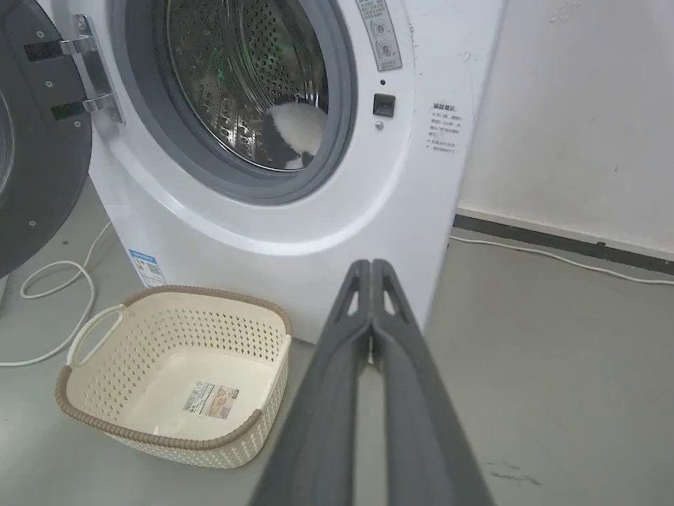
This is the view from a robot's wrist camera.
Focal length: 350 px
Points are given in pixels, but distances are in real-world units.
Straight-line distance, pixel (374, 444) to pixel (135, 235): 56.8 cm.
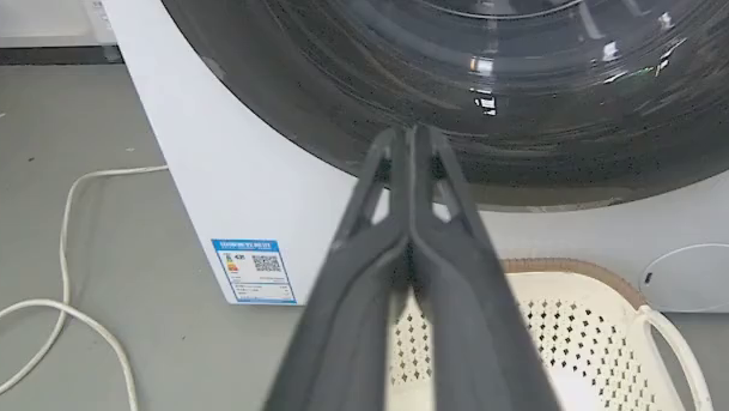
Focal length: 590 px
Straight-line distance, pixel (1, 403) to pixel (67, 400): 7.6 cm.
